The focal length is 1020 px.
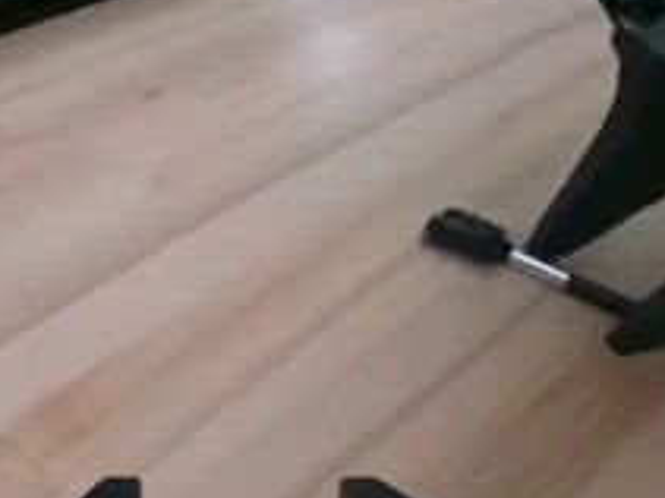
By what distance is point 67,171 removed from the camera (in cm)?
34.7

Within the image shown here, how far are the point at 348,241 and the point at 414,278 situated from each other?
26mm

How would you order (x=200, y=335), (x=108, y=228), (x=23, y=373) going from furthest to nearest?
(x=108, y=228) → (x=200, y=335) → (x=23, y=373)

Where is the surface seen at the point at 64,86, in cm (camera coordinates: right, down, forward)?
(-10.3, -6.2, 38.7)

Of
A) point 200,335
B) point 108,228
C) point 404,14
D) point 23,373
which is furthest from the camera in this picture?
point 404,14

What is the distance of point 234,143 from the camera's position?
385 mm

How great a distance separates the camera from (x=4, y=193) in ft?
1.082

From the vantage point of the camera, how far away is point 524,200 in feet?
1.331

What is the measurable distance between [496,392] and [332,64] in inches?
7.32

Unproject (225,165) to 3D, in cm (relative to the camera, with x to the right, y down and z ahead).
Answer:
(-4.0, -3.0, 37.3)

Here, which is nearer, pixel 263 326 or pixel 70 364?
pixel 70 364

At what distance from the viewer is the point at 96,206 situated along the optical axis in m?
0.336

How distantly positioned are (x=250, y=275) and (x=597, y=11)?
1.015 feet

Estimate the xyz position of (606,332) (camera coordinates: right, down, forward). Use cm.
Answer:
(8.7, 2.8, 35.0)

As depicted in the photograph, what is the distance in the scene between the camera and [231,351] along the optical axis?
0.301m

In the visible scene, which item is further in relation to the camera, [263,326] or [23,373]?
[263,326]

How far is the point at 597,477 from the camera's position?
0.302 m

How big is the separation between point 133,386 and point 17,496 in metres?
0.050

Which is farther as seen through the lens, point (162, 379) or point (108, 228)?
point (108, 228)

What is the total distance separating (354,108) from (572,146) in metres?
0.092

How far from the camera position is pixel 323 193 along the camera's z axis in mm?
376

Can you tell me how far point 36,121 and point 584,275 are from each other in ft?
0.665

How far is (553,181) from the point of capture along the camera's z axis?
421 mm
